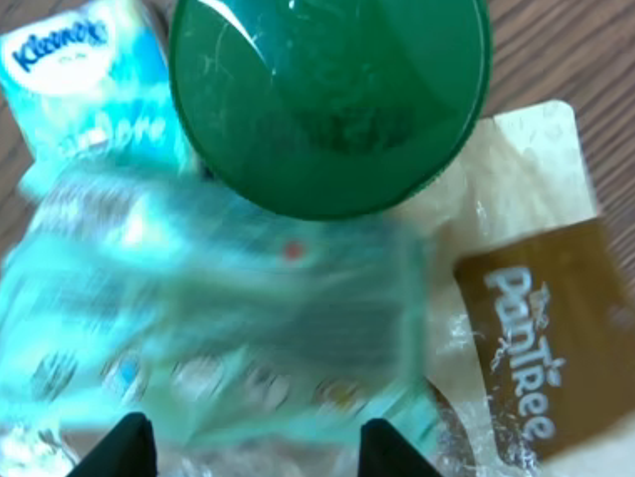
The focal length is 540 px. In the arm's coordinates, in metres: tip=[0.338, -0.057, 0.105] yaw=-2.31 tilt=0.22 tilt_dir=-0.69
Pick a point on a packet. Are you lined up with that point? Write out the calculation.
Packet: pixel (77, 66)
Where the gripper would land: (274, 337)
Offset right in the image ≈ -0.060 m
Offset up in the image ≈ 0.073 m
Image right, in the arm's axes = (cos(yaw), sin(yaw)) = (cos(-2.31), sin(-2.31)) = (-0.674, -0.739)
Image up, in the arm's axes = (-sin(yaw), cos(yaw)) = (0.739, -0.674)
Move = offset right × image right + offset up × image up = -0.060 × (-0.674, -0.739) + 0.073 × (0.739, -0.674) = (0.094, -0.005) m
New position = tip + move = (0.338, -0.057) + (0.094, -0.005) = (0.432, -0.062) m
Distance to move = √(0.094² + (-0.005)²) = 0.094 m
Lined up (within 0.02 m)? 0.094 ≥ 0.02, so no
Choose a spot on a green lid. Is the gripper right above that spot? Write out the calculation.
Green lid: pixel (333, 35)
Where the gripper would land: (274, 337)
Offset right in the image ≈ 0.012 m
Offset up in the image ≈ 0.073 m
Image right, in the arm's axes = (cos(yaw), sin(yaw)) = (cos(-2.31), sin(-2.31)) = (-0.674, -0.739)
Image up, in the arm's axes = (-sin(yaw), cos(yaw)) = (0.739, -0.674)
Move = offset right × image right + offset up × image up = 0.012 × (-0.674, -0.739) + 0.073 × (0.739, -0.674) = (0.046, -0.058) m
New position = tip + move = (0.338, -0.057) + (0.046, -0.058) = (0.384, -0.115) m
Distance to move = √(0.046² + (-0.058)²) = 0.074 m
Lined up (within 0.02 m)? 0.074 ≥ 0.02, so no
